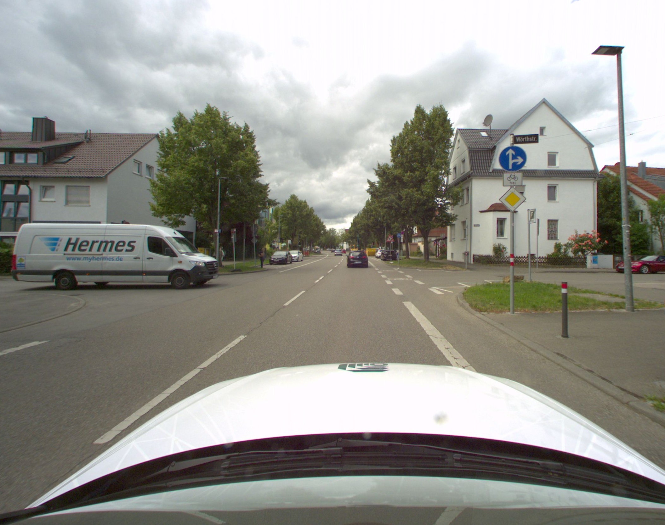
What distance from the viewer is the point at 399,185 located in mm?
25663

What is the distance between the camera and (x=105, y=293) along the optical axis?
12.2 m

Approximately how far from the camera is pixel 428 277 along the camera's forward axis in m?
16.1

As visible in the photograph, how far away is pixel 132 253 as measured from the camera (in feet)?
41.9

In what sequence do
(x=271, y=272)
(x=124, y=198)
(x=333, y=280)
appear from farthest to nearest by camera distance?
(x=124, y=198) > (x=271, y=272) > (x=333, y=280)

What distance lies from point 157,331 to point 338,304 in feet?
13.6

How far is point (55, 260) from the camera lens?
506 inches

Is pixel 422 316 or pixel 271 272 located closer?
pixel 422 316

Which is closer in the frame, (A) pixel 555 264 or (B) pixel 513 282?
(B) pixel 513 282

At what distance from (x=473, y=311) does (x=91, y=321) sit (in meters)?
8.59

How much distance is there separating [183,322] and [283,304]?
2.60 meters

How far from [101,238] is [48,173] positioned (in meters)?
16.1

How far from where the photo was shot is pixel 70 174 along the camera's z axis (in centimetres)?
2326

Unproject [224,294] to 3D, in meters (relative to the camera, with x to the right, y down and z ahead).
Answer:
(-3.69, 1.08, 11.12)

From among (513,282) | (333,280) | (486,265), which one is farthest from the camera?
(486,265)

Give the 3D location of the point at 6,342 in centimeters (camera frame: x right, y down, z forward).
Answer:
(-551, 133, 581)

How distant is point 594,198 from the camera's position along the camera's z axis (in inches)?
951

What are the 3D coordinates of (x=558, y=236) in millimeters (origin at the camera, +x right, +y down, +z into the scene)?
(19736, -2191, 24821)

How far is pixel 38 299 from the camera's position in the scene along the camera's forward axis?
10668mm

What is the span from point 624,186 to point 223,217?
23.0 m

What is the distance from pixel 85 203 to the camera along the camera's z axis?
23807mm

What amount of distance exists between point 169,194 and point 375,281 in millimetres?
13690

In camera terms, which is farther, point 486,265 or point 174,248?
point 486,265
